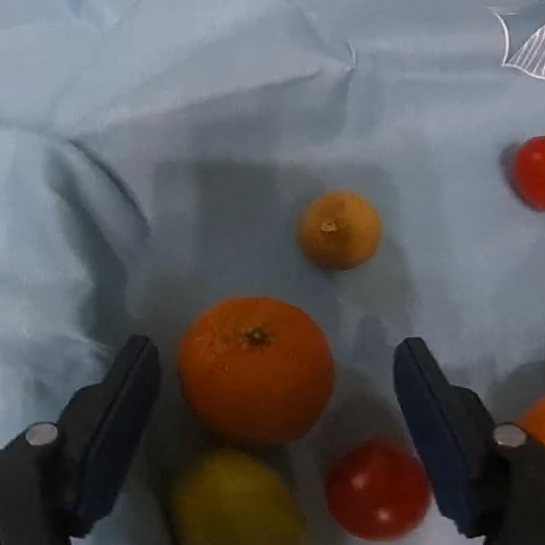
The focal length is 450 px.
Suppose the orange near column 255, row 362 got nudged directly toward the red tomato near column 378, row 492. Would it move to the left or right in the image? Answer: Right.
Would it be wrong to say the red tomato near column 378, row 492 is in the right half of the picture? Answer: No.
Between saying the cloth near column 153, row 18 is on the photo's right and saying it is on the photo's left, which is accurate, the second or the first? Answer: The second.
